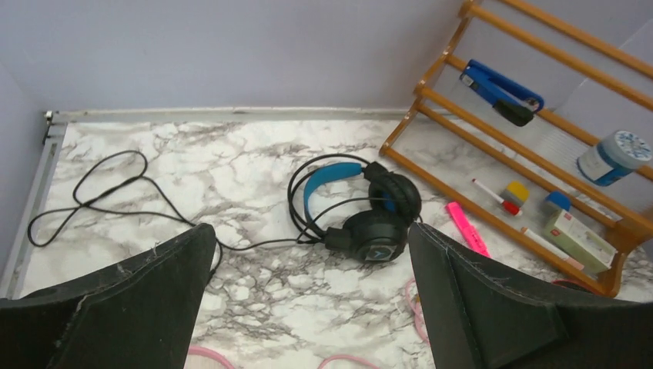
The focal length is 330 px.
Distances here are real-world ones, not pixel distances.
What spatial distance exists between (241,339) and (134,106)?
1.586ft

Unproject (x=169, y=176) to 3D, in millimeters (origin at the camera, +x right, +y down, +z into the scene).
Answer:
(-282, -21, 582)

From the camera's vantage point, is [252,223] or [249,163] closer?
[252,223]

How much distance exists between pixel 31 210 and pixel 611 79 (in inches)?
34.58

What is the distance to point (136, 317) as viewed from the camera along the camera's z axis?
8.7 cm

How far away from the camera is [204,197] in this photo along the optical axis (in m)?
0.573

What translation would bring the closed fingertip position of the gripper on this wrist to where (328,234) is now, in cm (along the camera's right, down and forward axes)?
(0.5, 5.1, 36.2)

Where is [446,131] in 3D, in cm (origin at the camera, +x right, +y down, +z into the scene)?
(26.8, -13.2, 76.5)

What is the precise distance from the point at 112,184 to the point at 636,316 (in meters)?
0.651

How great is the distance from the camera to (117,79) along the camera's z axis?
1.914ft

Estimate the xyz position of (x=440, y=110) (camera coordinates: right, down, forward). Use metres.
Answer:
(0.257, -0.181, 0.769)

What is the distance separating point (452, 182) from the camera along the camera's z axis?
0.688 meters

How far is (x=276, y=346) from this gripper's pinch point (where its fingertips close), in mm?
391

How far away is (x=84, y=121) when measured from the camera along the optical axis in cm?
61.3

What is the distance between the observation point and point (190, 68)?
0.591 m

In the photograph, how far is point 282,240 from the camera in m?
0.555

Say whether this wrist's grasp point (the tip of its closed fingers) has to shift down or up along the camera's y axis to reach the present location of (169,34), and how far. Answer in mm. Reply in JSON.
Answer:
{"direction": "up", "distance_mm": 266}

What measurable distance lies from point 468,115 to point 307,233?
341mm

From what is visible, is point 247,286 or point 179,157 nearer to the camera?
point 247,286

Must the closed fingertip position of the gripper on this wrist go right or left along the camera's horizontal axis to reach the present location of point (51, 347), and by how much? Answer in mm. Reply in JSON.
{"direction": "left", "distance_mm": 44}

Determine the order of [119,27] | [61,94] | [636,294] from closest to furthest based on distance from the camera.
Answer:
[119,27] → [61,94] → [636,294]

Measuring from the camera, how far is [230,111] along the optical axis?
2.246 feet

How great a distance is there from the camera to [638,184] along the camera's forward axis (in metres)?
0.588

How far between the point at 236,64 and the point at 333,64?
0.594ft

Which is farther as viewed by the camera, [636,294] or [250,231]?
[636,294]

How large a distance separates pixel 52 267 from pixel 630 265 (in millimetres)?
1021

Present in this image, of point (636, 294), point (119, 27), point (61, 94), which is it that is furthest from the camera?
point (636, 294)
